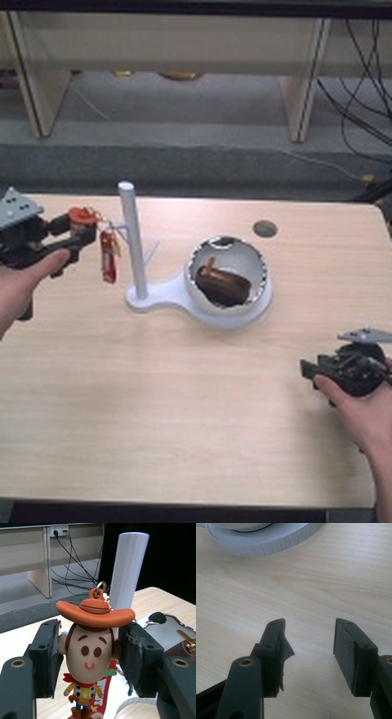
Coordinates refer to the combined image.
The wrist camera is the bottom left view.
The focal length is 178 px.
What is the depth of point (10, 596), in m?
1.917
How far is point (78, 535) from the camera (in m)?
1.686
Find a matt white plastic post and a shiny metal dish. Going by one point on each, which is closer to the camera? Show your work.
Matt white plastic post: pixel (127, 567), depth ≈ 12.6 cm
Shiny metal dish: pixel (166, 630), depth ≈ 27.4 cm
Comparison: 12.6 < 27.4
Answer: matt white plastic post
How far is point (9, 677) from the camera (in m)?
0.061
